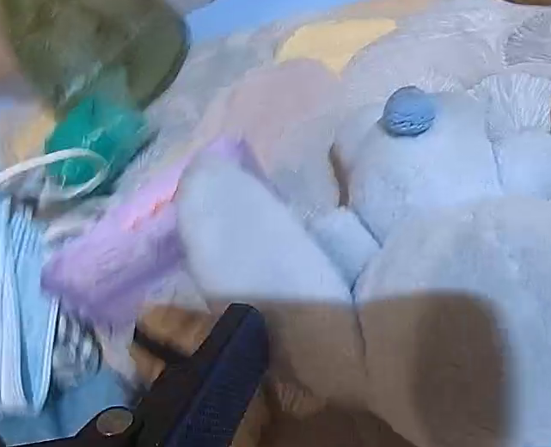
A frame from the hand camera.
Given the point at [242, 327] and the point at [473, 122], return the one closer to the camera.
the point at [242, 327]

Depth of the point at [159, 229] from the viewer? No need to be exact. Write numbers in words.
one hundred sixty-six millimetres

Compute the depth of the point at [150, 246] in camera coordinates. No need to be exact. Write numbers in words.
one hundred sixty-eight millimetres

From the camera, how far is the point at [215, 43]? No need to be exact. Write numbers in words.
two hundred sixty-nine millimetres

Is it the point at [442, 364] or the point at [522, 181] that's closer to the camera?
the point at [442, 364]

